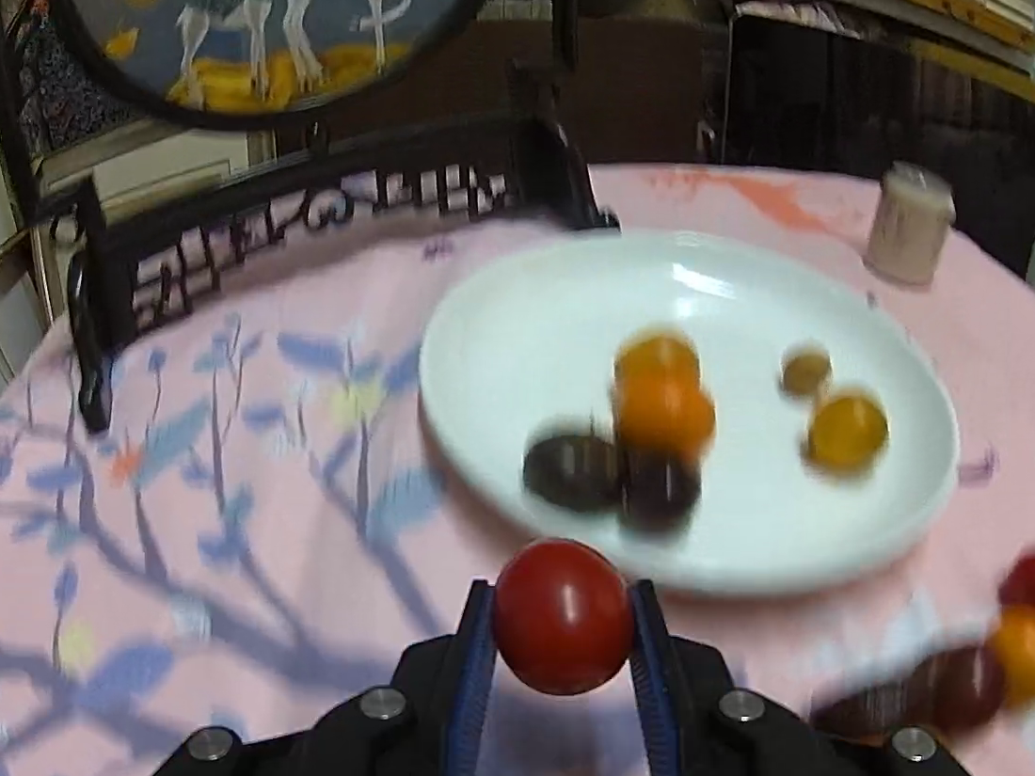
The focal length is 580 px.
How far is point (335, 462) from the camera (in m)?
0.245
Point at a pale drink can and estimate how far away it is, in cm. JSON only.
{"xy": [908, 224], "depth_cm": 36.5}
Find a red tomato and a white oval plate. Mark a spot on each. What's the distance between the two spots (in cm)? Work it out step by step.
Red tomato: pixel (562, 616), depth ≈ 10.5 cm
White oval plate: pixel (748, 285), depth ≈ 33.9 cm
Offset across the image ≈ 17.8 cm
Depth offset = 33.9 - 10.5 = 23.4 cm
Distance = √(offset across the image² + depth offset²) = √(17.8² + 23.4²) = 29.4 cm
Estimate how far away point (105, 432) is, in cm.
26.5
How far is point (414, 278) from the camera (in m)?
0.373
